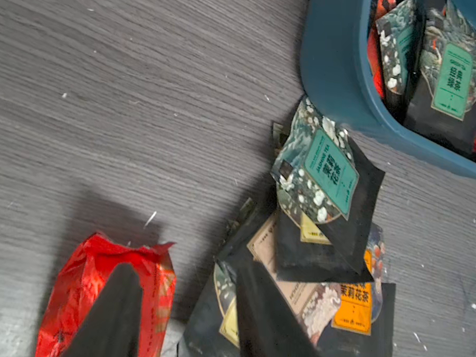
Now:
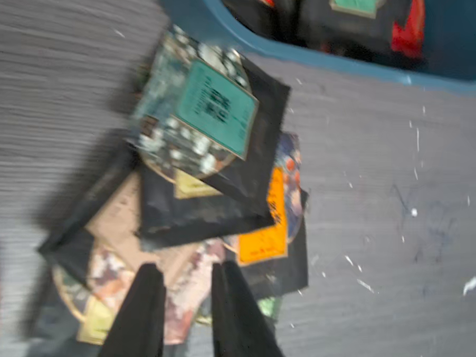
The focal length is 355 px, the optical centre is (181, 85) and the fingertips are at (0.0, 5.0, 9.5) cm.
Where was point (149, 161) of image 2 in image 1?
[283, 205]
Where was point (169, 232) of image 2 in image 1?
[295, 269]
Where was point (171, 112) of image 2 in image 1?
[300, 163]
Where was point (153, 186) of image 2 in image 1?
[285, 227]
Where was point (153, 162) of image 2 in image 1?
[285, 207]
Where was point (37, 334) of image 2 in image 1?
[193, 315]
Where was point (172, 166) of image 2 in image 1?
[299, 209]
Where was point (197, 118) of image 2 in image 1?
[317, 174]
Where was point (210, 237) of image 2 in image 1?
[323, 280]
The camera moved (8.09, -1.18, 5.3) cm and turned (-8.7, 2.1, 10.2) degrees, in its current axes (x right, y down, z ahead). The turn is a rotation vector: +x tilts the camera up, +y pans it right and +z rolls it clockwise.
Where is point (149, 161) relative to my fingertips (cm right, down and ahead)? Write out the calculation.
Match in image 1: (283, 205)
Lens distortion: small
Corrected for the turn = (283, 205) rotated by (8.7, -2.1, -10.2) degrees = (280, 129)
Disparity in x = 280 - 149 = 131 px
Pixels from centre = 280 - 181 = 99 px
Depth = (focal length · move right - pixels from centre · move ahead) / disparity = (355 · 8.09 - 99 · 5.3) / 131 = (2871.95 - 524.7) / 131 = 2347.25 / 131 = 17.9 cm
Right of the camera ≈ -1.6 cm
Down from the camera ≈ 3.6 cm
Offset = (right, down, depth) - fingertips = (-1.6, 3.6, 17.9) - (0.0, 5.0, 9.5) = (-1.6, -1.4, 8.4) cm
Between the fingers? no
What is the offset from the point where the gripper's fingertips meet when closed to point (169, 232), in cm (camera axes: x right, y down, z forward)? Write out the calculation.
Match in image 1: (295, 269)
Lens distortion: small
Corrected for the turn = (295, 269) rotated by (8.7, -2.1, -10.2) degrees = (299, 184)
Disparity in x = 299 - 169 = 130 px
Pixels from centre = 299 - 181 = 118 px
Depth = (focal length · move right - pixels from centre · move ahead) / disparity = (355 · 8.09 - 118 · 5.3) / 130 = (2871.95 - 625.4) / 130 = 2246.55 / 130 = 17.3 cm
Right of the camera ≈ -0.6 cm
Down from the camera ≈ 6.7 cm
Offset = (right, down, depth) - fingertips = (-0.6, 6.7, 17.3) - (0.0, 5.0, 9.5) = (-0.6, 1.7, 7.8) cm
Between the fingers? no
